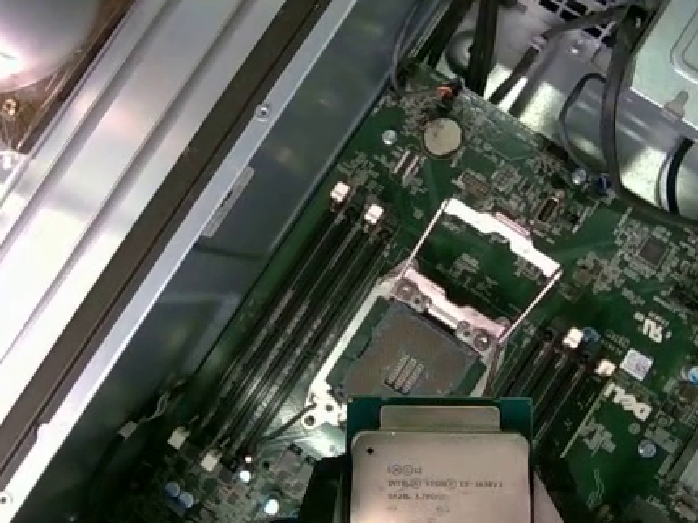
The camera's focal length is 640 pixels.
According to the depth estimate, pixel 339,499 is 0.14 m from the camera.
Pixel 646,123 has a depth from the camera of 0.34 m.
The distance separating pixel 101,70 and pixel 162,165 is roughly 0.07 m.
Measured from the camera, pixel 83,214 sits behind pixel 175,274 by 0.17 m.
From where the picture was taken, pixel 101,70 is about 0.37 m away.
